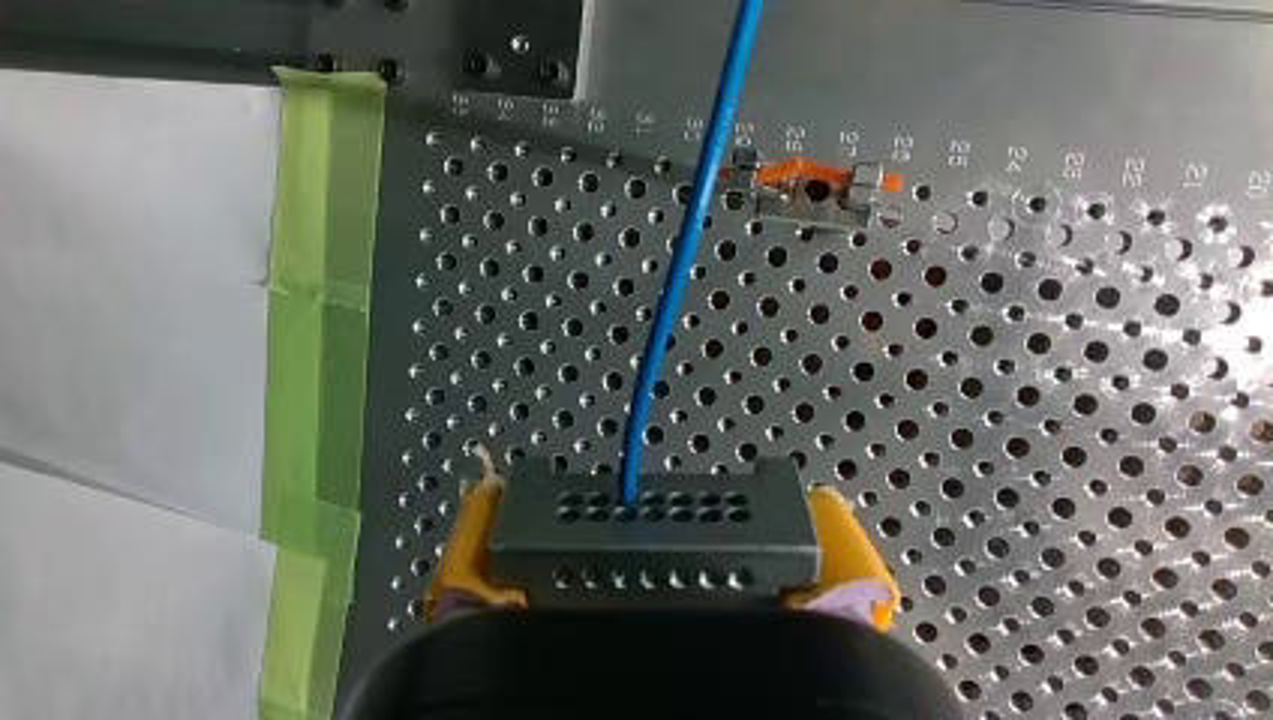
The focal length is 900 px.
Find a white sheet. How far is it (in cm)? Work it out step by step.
Position in the image: (139, 157)
Opposite edges: (120, 493), (140, 82)
Apparent size = √((140 - 120)² + (493 - 82)²) = 411 px
Actual size ≈ 19.9 cm
Distance = focal length × actual size / apparent size = 900 × 19.9 / 411 = 43.6 cm
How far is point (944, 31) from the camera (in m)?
0.330
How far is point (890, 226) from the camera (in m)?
0.345
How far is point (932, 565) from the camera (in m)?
0.360
